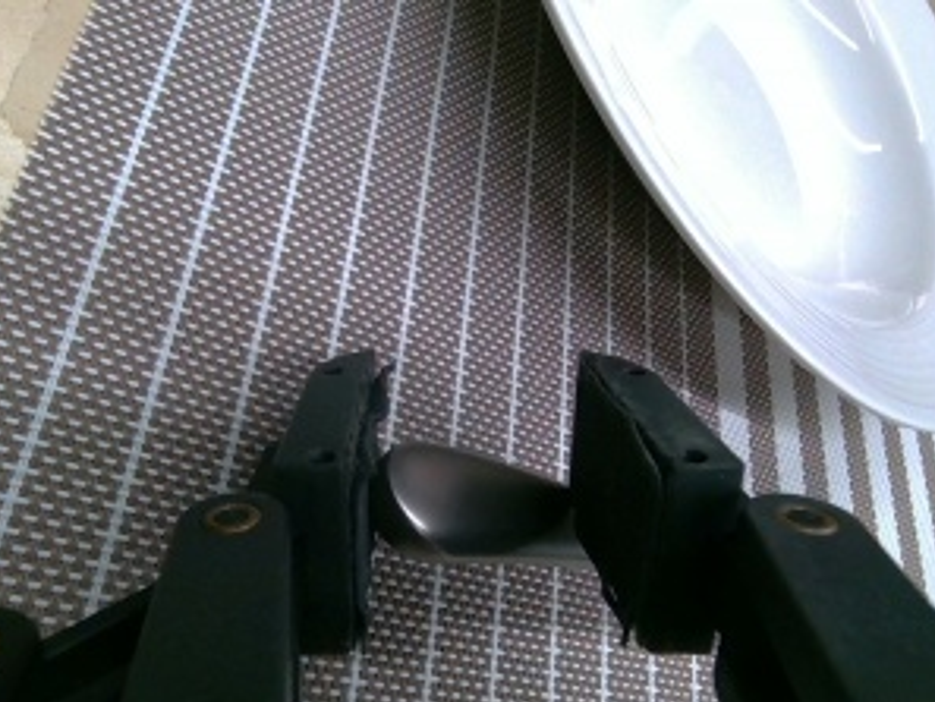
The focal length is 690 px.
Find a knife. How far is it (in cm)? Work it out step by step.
Pixel: (470, 508)
Endpoints: (478, 558), (483, 457)
Span in the image = sqrt((483 - 478)**2 + (558 - 457)**2) = 101 px
True span ~ 1.4 cm
Depth = focal length * true span / span in the image = 690 * 1.4 / 101 = 9.6 cm
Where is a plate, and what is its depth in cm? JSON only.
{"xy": [842, 203], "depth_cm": 21.9}
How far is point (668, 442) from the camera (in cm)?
7.7
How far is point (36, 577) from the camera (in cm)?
8.4
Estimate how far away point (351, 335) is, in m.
0.118
